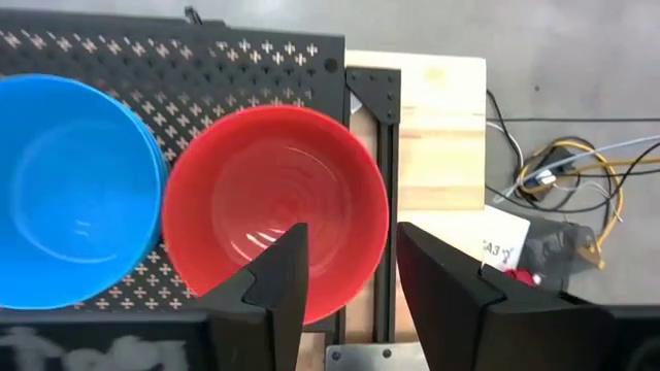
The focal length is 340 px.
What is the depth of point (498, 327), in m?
0.06
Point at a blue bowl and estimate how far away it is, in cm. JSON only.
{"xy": [86, 174], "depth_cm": 20.8}
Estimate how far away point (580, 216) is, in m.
1.34
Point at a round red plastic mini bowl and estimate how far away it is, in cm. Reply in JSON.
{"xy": [275, 170], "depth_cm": 21.8}
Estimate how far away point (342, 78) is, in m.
0.24
